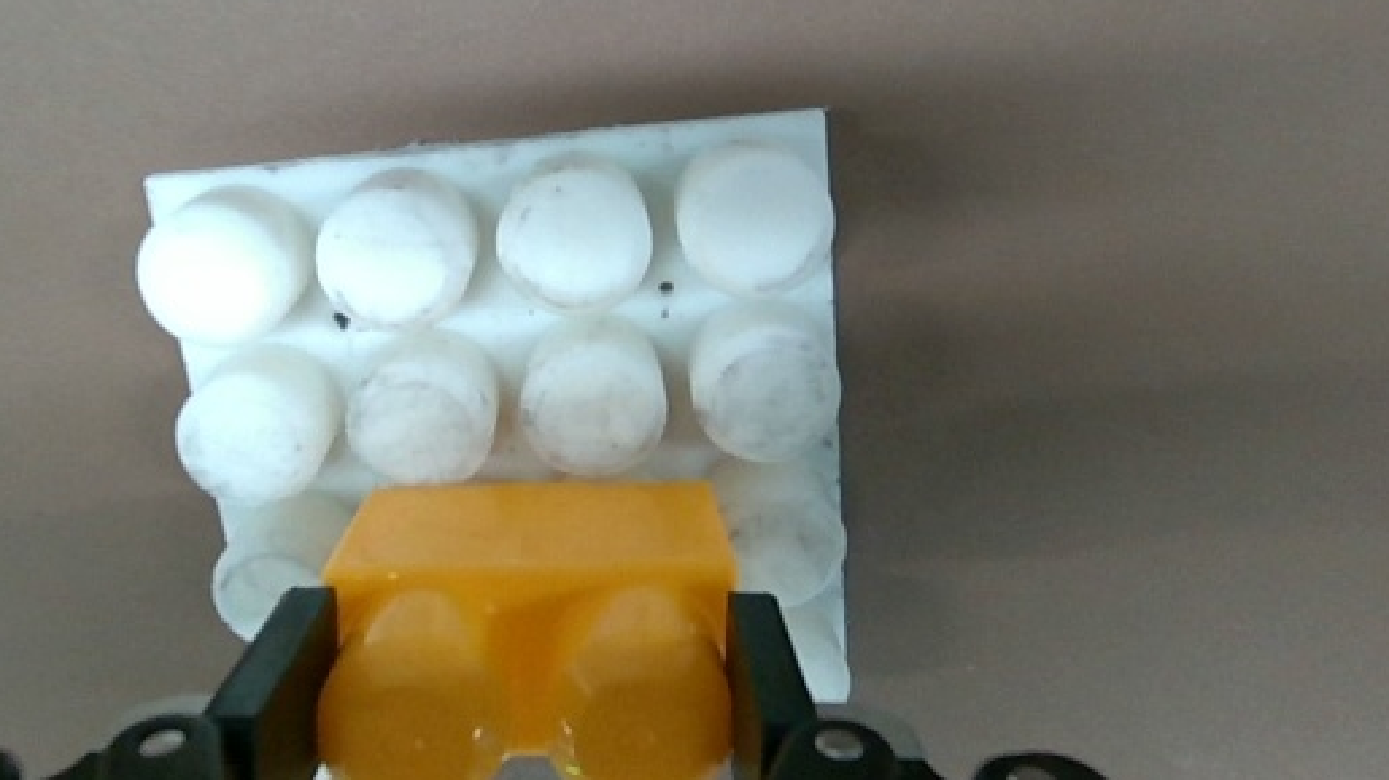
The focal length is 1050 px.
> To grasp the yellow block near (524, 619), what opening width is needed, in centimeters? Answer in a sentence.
The width of the yellow block near (524, 619) is 5.1 cm.
